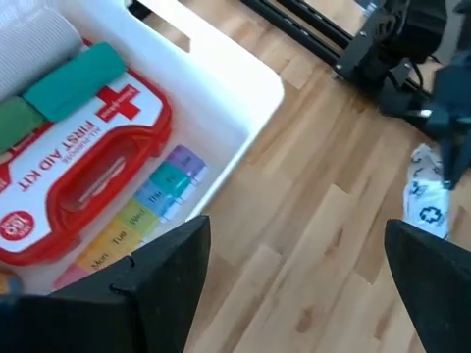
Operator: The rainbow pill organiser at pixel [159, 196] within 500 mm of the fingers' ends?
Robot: yes
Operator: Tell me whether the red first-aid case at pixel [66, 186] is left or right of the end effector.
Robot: left
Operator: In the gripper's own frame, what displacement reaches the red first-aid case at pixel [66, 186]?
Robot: left: 232 mm, down: 66 mm, forward: 215 mm
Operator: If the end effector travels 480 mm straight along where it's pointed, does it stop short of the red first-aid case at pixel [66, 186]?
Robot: no
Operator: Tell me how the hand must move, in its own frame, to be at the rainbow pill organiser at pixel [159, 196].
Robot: left: 160 mm, down: 107 mm, forward: 284 mm
